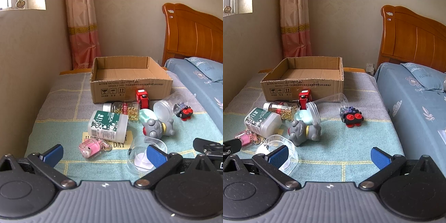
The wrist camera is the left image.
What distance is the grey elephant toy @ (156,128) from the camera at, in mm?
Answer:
265mm
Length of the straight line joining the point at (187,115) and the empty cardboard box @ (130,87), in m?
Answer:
0.189m
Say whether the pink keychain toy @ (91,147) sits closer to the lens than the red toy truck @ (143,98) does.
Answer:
Yes
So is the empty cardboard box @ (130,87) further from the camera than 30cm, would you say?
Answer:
Yes
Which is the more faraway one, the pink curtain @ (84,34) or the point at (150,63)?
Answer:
The pink curtain @ (84,34)
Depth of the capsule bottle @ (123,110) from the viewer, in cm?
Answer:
31.2cm
